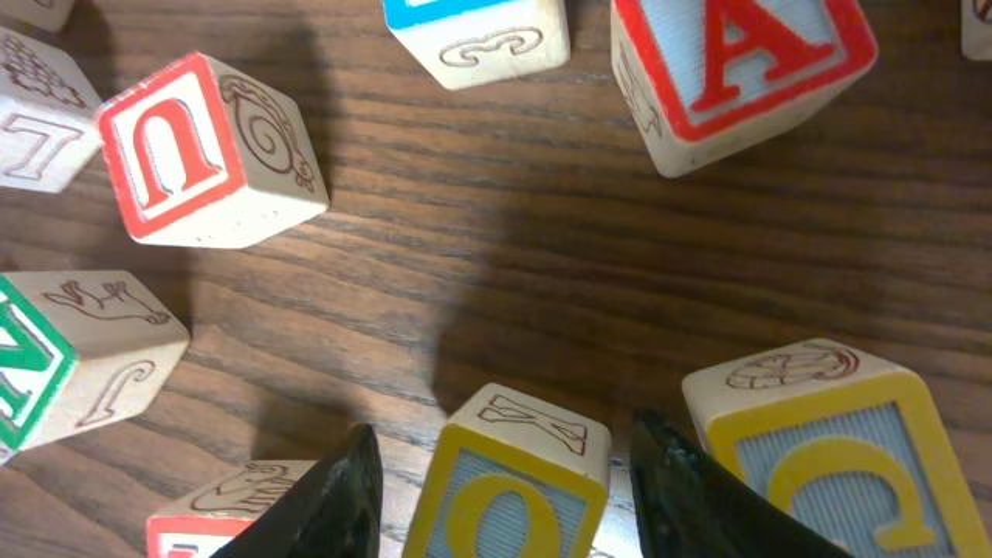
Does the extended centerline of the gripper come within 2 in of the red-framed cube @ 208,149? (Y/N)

N

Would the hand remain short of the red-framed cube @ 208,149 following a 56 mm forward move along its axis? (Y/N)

N

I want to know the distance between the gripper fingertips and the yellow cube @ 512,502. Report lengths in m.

0.013 m.

